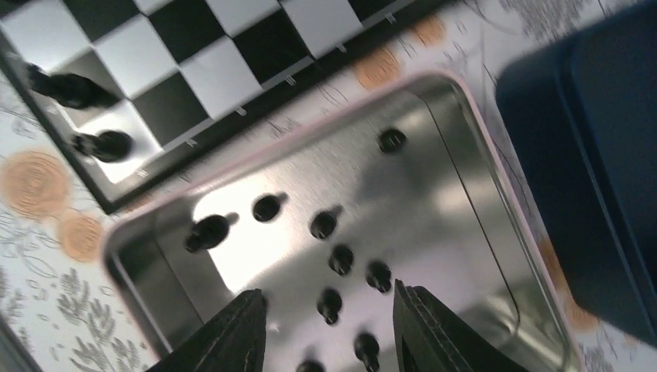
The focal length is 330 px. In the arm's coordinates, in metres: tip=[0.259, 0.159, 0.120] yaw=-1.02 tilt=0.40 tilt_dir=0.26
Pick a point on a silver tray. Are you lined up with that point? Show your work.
Silver tray: pixel (423, 203)
Spot straight below the gripper: (318, 238)
Error right in the picture ≈ 0.066 m
Error up in the picture ≈ 0.017 m
Picture right, in the arm's axes = (cos(yaw), sin(yaw)) = (cos(-1.02), sin(-1.02)) = (0.523, -0.852)
Picture up, in the arm's axes = (-sin(yaw), cos(yaw)) = (0.852, 0.523)
Move = error right × picture right + error up × picture up = 0.066 × (0.523, -0.852) + 0.017 × (0.852, 0.523) = (0.049, -0.047) m
Goal = tip + move = (0.259, 0.159) + (0.049, -0.047) = (0.308, 0.112) m
Distance to move = √(0.049² + (-0.047)²) = 0.068 m
Lined up (within 0.02 m)? 0.068 ≥ 0.02, so no
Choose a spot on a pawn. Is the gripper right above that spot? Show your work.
Pawn: pixel (108, 146)
Spot straight below the gripper: (318, 238)
Error right in the picture ≈ -0.106 m
Error up in the picture ≈ 0.052 m
Picture right, in the arm's axes = (cos(yaw), sin(yaw)) = (cos(-1.02), sin(-1.02)) = (0.523, -0.852)
Picture up, in the arm's axes = (-sin(yaw), cos(yaw)) = (0.852, 0.523)
Move = error right × picture right + error up × picture up = -0.106 × (0.523, -0.852) + 0.052 × (0.852, 0.523) = (-0.011, 0.118) m
Goal = tip + move = (0.259, 0.159) + (-0.011, 0.118) = (0.248, 0.277) m
Distance to move = √((-0.011)² + 0.118²) = 0.119 m
Lined up (within 0.02 m)? 0.119 ≥ 0.02, so no
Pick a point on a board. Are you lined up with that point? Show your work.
Board: pixel (199, 63)
Spot straight below the gripper: (318, 238)
Error right in the picture ≈ -0.062 m
Error up in the picture ≈ 0.097 m
Picture right, in the arm's axes = (cos(yaw), sin(yaw)) = (cos(-1.02), sin(-1.02)) = (0.523, -0.852)
Picture up, in the arm's axes = (-sin(yaw), cos(yaw)) = (0.852, 0.523)
Move = error right × picture right + error up × picture up = -0.062 × (0.523, -0.852) + 0.097 × (0.852, 0.523) = (0.050, 0.104) m
Goal = tip + move = (0.259, 0.159) + (0.050, 0.104) = (0.309, 0.263) m
Distance to move = √(0.050² + 0.104²) = 0.115 m
Lined up (within 0.02 m)? 0.115 ≥ 0.02, so no
